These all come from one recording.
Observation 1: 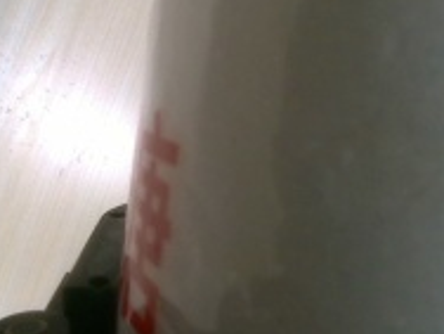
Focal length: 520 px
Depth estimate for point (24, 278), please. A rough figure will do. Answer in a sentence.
That's 0.35 meters.
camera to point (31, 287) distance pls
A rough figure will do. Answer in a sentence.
It's 0.36 meters away.
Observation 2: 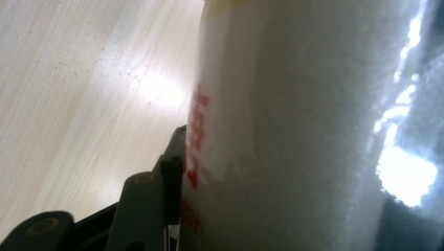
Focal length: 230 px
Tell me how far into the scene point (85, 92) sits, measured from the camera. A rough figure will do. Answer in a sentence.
The camera is 0.21 meters from point (85, 92).
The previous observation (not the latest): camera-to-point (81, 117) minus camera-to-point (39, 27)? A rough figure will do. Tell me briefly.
By about 0.08 meters.
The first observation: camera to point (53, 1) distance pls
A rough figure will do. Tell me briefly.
0.28 meters.
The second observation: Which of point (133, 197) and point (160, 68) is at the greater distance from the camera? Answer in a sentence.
Point (160, 68) is further away.
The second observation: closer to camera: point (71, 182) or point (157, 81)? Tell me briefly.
Should be point (71, 182).
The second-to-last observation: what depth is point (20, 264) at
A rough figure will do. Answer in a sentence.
I'd say 0.34 meters.
